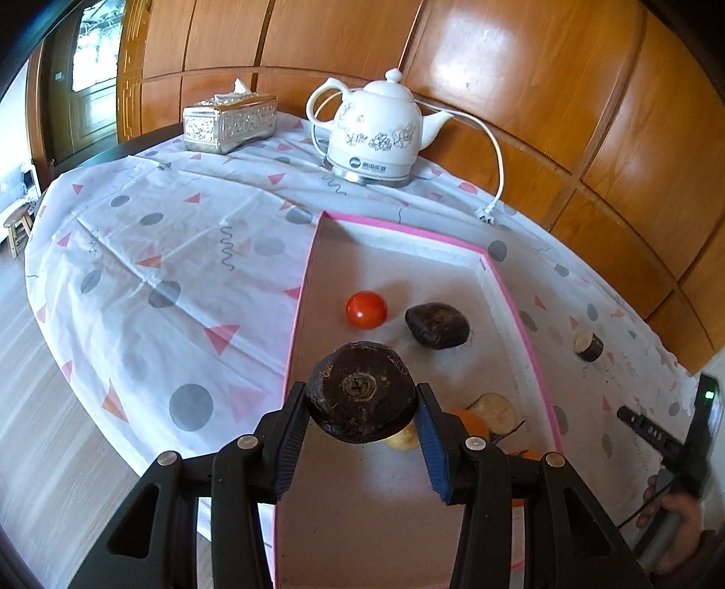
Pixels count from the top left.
Range to the silver tissue box at (229,121) in cm? Reply in plain English.
Answer: Estimated at 35.9 cm.
Now determine: the pale slice at (496,410) or the white electric kettle at (379,132), which is farther from the camera? Reply in plain English.
Answer: The white electric kettle, by depth.
Give me the range from the camera to the dark brown round fruit at (360,392). I need it in cm. Reply in plain English.
Answer: 10.3 cm, roughly.
how wide the red tomato at (366,309) is in cm? Reply in plain English.
Answer: It measures about 3.1 cm.
Report the depth value at the pink-rimmed tray at (399,229). I need it in cm. Reply in plain English.
Answer: The depth is 27.6 cm.
Give the depth of the red tomato at (366,309) relative to the camera. I need it in cm. Reply in plain English.
Answer: 19.5 cm, roughly.
